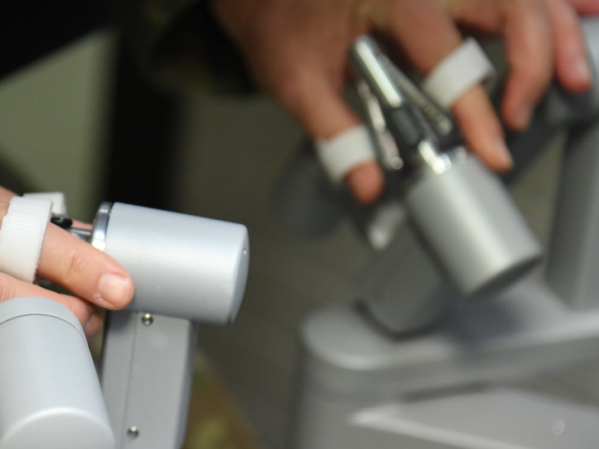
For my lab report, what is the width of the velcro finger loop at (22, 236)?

Roughly 0.6 inches.

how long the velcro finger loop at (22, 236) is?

Roughly 1.1 inches.

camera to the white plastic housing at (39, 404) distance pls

Roughly 19.6 inches.

